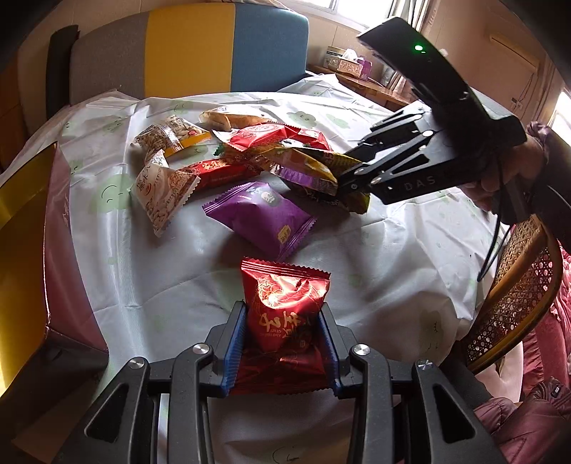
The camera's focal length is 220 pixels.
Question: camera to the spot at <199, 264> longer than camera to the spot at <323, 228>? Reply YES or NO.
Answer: NO.

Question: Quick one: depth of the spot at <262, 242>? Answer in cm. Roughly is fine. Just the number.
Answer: 14

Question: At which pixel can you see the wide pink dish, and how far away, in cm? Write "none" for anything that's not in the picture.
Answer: none

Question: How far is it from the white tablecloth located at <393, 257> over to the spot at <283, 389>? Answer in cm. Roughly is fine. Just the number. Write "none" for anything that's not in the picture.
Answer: 14

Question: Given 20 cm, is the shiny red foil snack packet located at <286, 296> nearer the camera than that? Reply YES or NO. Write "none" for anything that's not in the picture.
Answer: YES.

